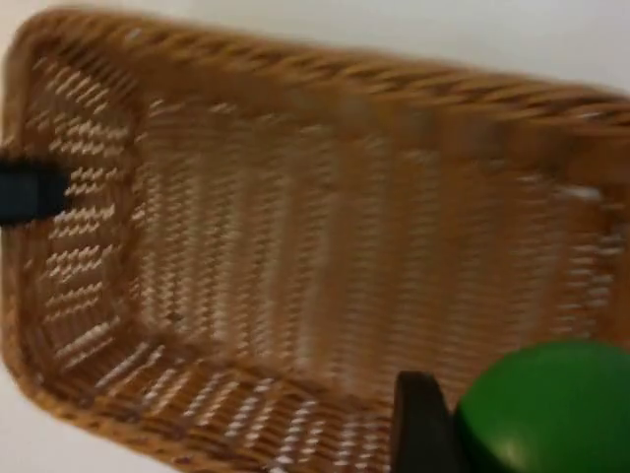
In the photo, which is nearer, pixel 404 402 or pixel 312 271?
pixel 404 402

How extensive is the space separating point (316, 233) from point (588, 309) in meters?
0.158

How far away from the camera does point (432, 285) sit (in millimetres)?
344

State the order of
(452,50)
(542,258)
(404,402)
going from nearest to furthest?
1. (404,402)
2. (542,258)
3. (452,50)

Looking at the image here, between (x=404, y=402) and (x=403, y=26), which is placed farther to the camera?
(x=403, y=26)

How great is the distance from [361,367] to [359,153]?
12.8cm

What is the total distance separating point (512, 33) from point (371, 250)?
0.152 metres

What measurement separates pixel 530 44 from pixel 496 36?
2.0 cm

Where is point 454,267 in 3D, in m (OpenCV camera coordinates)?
(0.079, 0.008, 0.340)

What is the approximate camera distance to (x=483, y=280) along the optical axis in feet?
1.094

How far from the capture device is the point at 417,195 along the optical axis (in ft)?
1.144

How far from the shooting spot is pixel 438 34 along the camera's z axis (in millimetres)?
375

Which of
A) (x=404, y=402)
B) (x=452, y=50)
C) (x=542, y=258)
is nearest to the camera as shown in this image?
(x=404, y=402)

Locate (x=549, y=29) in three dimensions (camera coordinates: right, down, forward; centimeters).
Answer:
(13.6, -12.9, 34.9)

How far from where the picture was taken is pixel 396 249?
354 millimetres

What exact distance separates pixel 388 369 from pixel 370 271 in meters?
0.058

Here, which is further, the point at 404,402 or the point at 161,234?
the point at 161,234

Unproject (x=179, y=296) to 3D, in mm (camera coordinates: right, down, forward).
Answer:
(-91, 29, 409)

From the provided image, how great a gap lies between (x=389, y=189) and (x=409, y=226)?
2.5cm

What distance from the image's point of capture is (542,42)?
1.146 ft

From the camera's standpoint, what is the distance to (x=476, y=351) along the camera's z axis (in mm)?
333

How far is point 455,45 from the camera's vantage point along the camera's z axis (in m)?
0.370

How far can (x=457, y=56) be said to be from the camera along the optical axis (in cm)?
36.8
